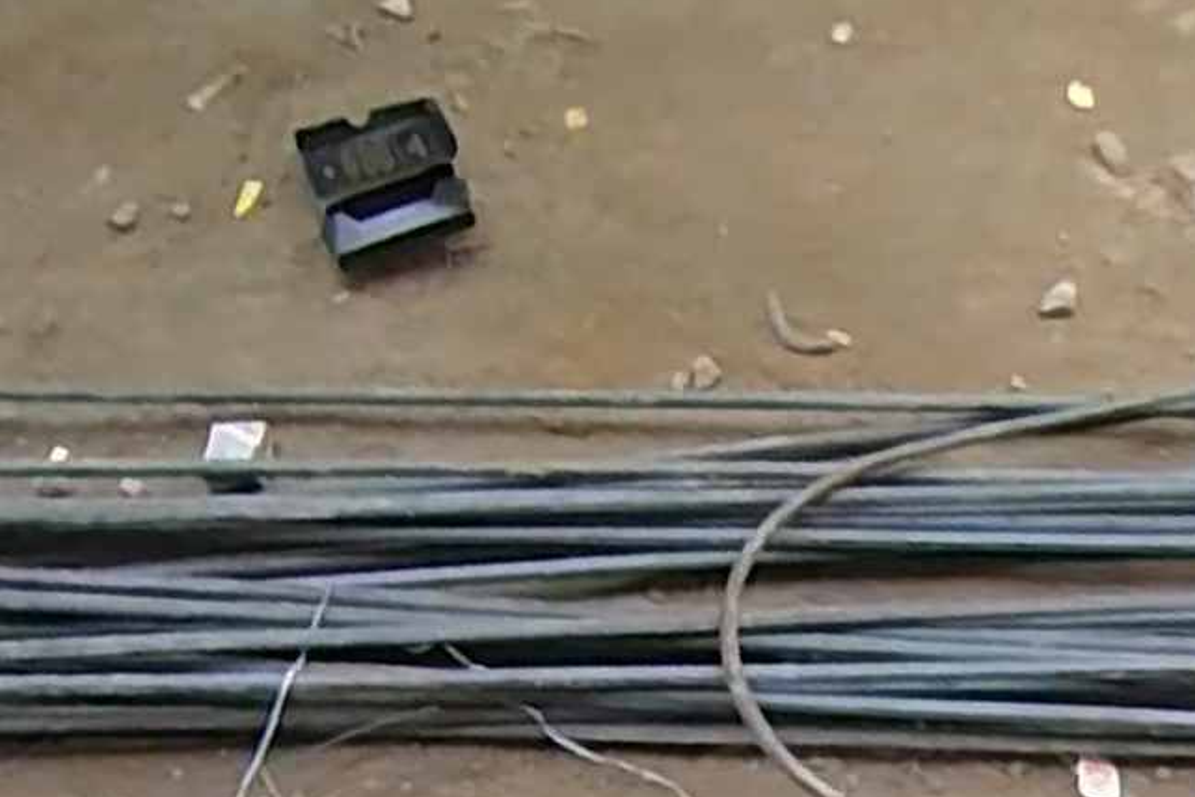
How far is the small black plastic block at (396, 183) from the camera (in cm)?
92.0
